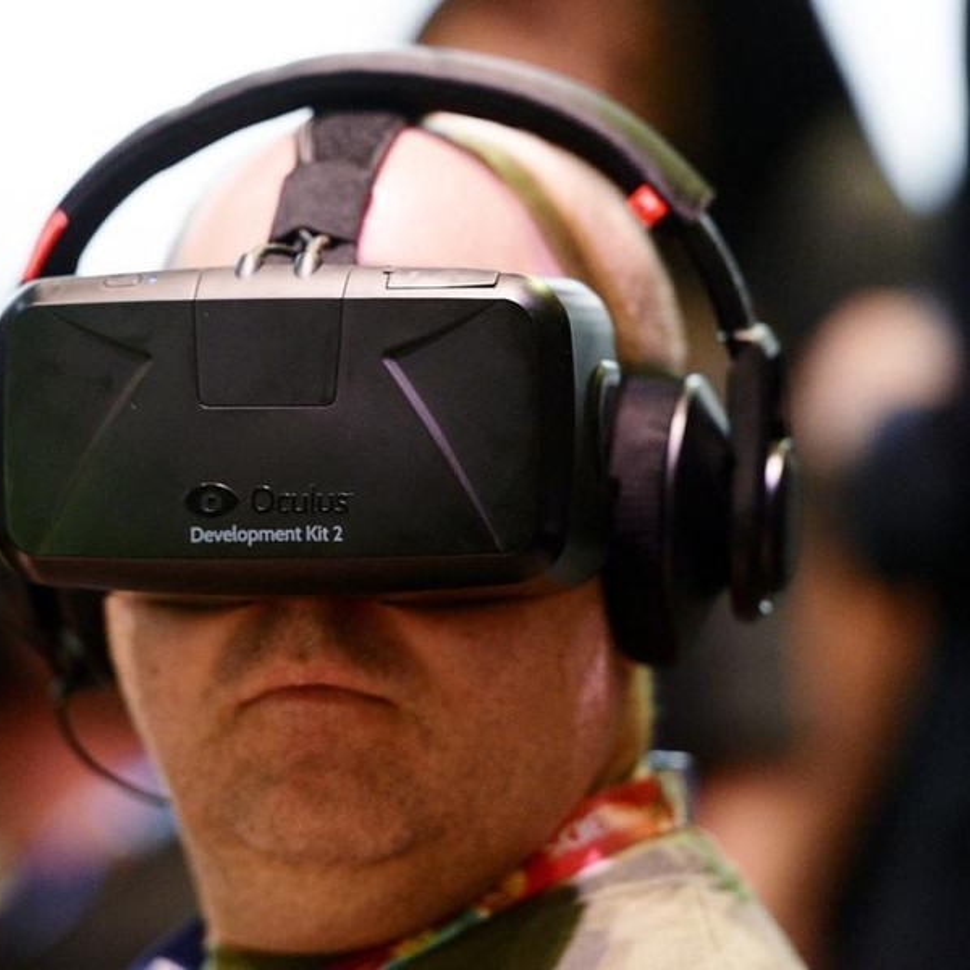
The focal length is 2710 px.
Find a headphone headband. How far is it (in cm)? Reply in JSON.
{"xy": [417, 99], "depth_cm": 89.6}
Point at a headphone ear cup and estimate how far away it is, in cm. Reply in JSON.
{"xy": [668, 513], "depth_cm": 85.7}
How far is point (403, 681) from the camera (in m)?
0.849
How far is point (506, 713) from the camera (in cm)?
86.2
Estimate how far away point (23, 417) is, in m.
0.818
